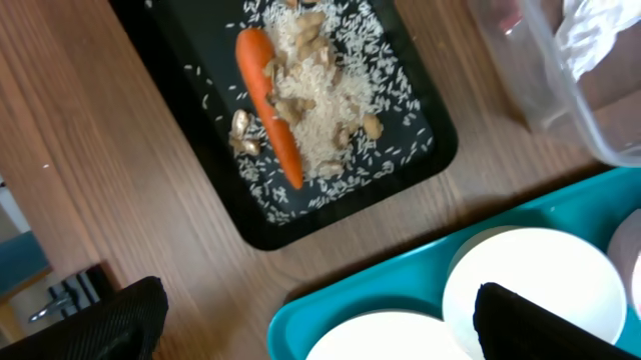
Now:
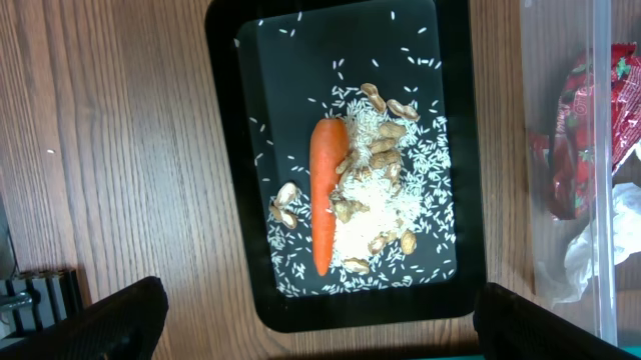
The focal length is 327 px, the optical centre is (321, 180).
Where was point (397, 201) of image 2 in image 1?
[342, 87]
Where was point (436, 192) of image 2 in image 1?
[380, 64]
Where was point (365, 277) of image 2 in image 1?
[344, 178]
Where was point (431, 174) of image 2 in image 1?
[367, 48]
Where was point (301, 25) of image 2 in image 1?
out of view
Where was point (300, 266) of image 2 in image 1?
[280, 190]
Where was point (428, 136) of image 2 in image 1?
[349, 11]
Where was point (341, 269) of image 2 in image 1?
[318, 179]
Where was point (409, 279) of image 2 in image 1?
[389, 165]
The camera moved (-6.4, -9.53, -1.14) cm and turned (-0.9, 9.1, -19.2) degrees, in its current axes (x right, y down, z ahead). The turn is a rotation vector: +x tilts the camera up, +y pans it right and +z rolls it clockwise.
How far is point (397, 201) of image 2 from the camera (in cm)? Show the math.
In image 1: (342, 87)
Lens distortion: small
With the camera's turn undone = (342, 87) rotated by (0.9, -9.1, 19.2) degrees = (321, 85)
Parallax in y = 85 − 201 = -116 px
Pixels from centre = 85 − 180 = -95 px
Depth = (focal length × move down − pixels from centre × move ahead) / parallax = (327 × (-9.53) − (-95) × (-1.14)) / (-116) = (-3116.31 − 108.3) / (-116) = -3224.61 / (-116) = 27.8 cm
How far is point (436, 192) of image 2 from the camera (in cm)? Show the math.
In image 1: (380, 64)
Lens distortion: small
With the camera's turn undone = (380, 64) rotated by (0.9, -9.1, 19.2) degrees = (363, 78)
Parallax in y = 78 − 192 = -114 px
Pixels from centre = 78 − 180 = -102 px
Depth = (focal length × move down − pixels from centre × move ahead) / parallax = (327 × (-9.53) − (-102) × (-1.14)) / (-114) = (-3116.31 − 116.28) / (-114) = -3232.59 / (-114) = 28.4 cm
